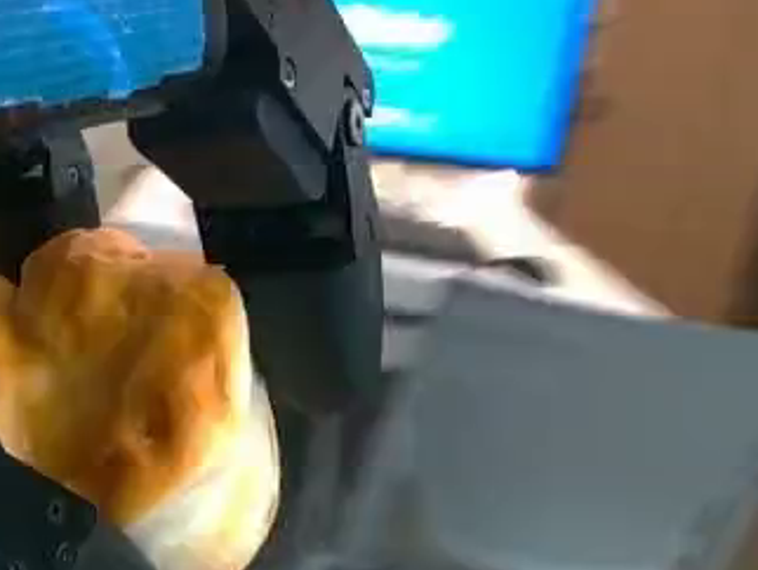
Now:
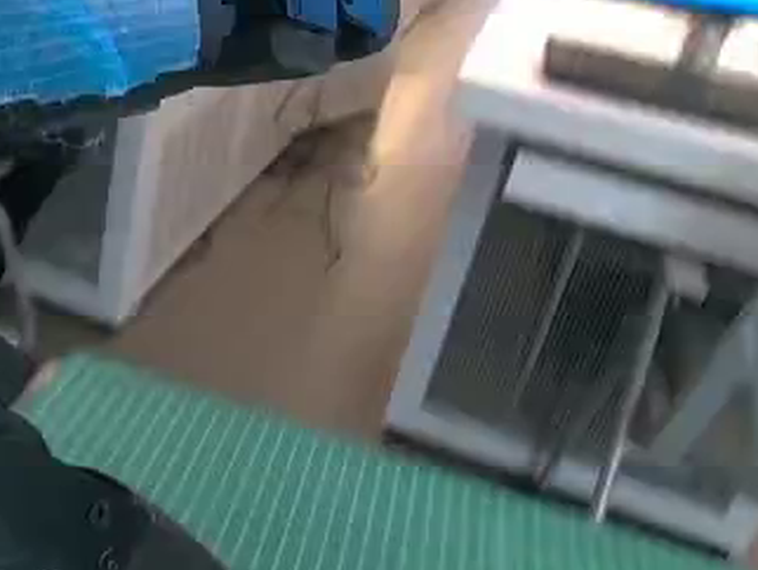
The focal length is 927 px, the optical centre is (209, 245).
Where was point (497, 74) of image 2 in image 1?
[160, 212]
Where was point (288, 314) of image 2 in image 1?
hidden
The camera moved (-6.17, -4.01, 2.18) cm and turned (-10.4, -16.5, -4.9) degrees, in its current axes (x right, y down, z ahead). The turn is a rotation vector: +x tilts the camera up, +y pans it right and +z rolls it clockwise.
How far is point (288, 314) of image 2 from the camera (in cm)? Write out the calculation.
Match in image 1: hidden, so can't triangulate
Estimated depth ≈ 203.1 cm
